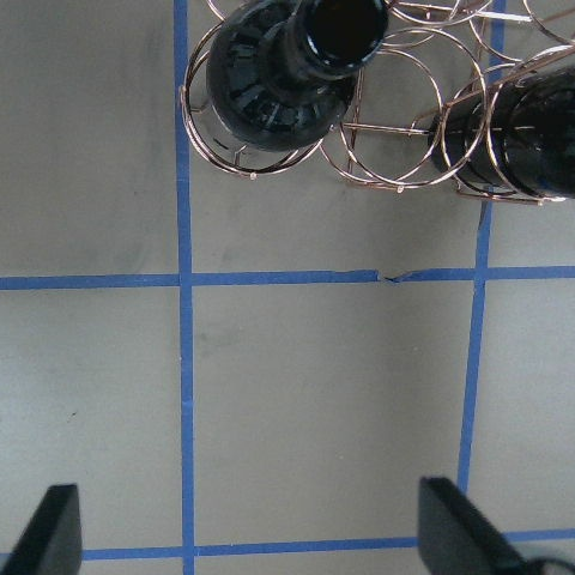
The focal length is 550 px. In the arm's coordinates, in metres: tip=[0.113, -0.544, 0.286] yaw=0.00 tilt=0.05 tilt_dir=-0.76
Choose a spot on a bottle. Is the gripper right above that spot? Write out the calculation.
Bottle: pixel (298, 98)
Where the gripper would land: (208, 316)
Offset right in the image ≈ 0.034 m
Offset up in the image ≈ 0.128 m
Image right, in the arm's axes = (cos(yaw), sin(yaw)) = (cos(0.00), sin(0.00)) = (1.000, 0.000)
Image up, in the arm's axes = (-sin(yaw), cos(yaw)) = (0.000, 1.000)
Move = offset right × image right + offset up × image up = 0.034 × (1.000, 0.000) + 0.128 × (0.000, 1.000) = (0.034, 0.128) m
New position = tip + move = (0.113, -0.544) + (0.034, 0.128) = (0.147, -0.416) m
Distance to move = √(0.034² + 0.128²) = 0.132 m
Lined up (within 0.02 m)? 0.132 ≥ 0.02, so no
